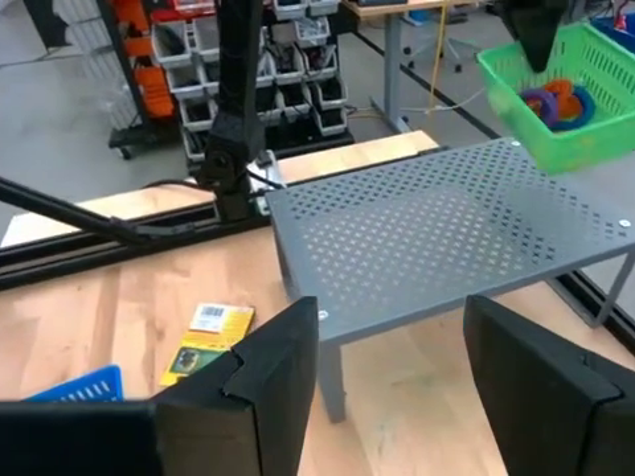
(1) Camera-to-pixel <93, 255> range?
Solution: It's 0.617 m away.
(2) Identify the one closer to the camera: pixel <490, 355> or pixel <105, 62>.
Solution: The nearer one is pixel <490, 355>.
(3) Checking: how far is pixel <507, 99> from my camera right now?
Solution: The depth is 0.379 m.
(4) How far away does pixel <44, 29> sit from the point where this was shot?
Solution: 3.978 m.
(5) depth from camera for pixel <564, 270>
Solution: I'd estimate 0.353 m.
